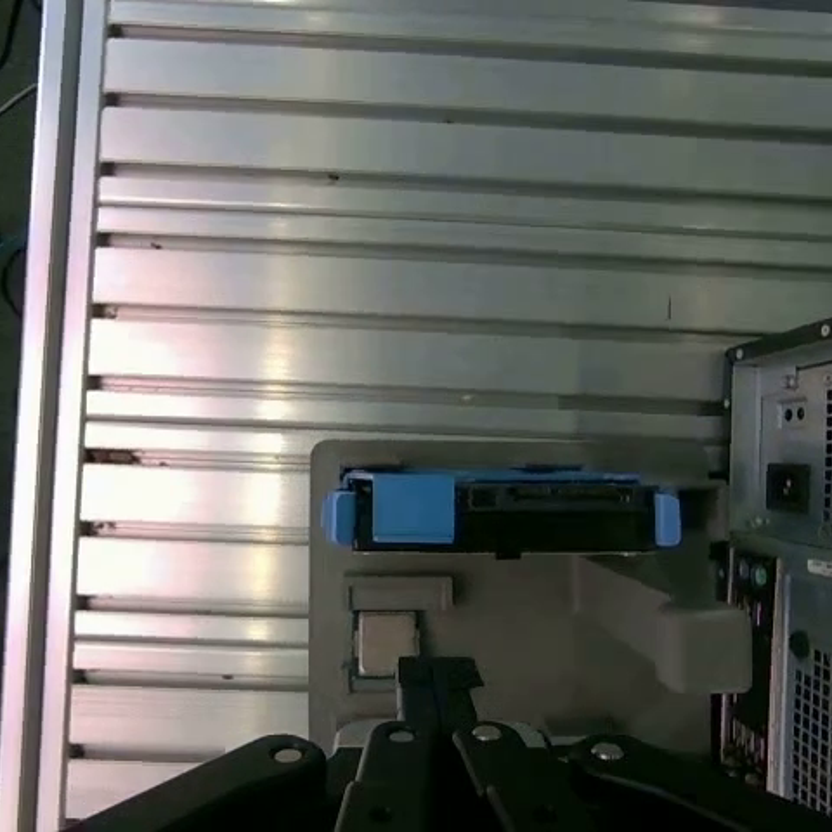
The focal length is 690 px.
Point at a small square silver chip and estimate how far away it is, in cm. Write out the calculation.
Location: (387, 642)
Edge pixels: (354, 645), (418, 645)
Apparent size = 418 − 354 = 64 px
Real size ≈ 3.3 cm
Distance = focal length × real size / apparent size = 690 × 3.3 / 64 = 35.6 cm
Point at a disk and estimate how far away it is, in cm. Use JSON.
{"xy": [505, 513], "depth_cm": 22.4}
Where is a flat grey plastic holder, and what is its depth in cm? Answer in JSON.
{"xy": [531, 607], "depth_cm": 37.0}
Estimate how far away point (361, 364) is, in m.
0.382
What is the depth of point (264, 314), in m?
0.383
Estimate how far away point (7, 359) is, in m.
1.196
